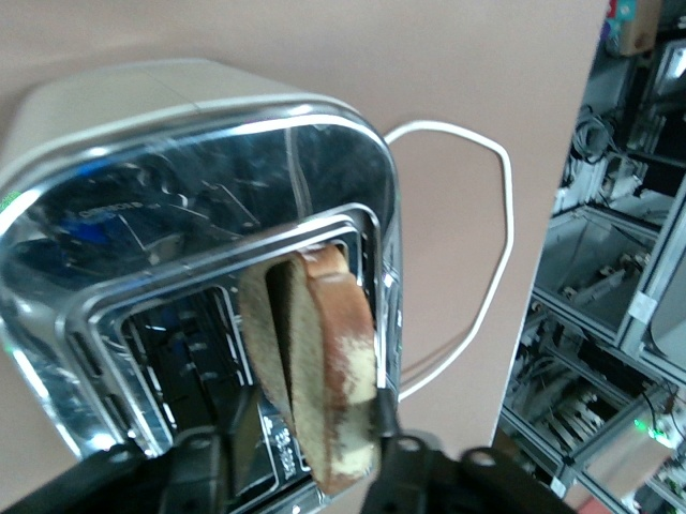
camera to pixel x=199, y=53 distance pls
Answer in millimeters.
about 272 mm
What depth would a depth sensor at the camera report for pixel x=639, y=54 in millimeters?
about 1605 mm
Say the depth of pixel x=347, y=36. Answer in millimeters.
about 319 mm
Would you say pixel x=368, y=244 or pixel x=212, y=206 is farther from the camera?
pixel x=368, y=244
Can you tell me whether pixel x=451, y=410 or pixel x=228, y=470 is closer to the camera?
pixel x=228, y=470
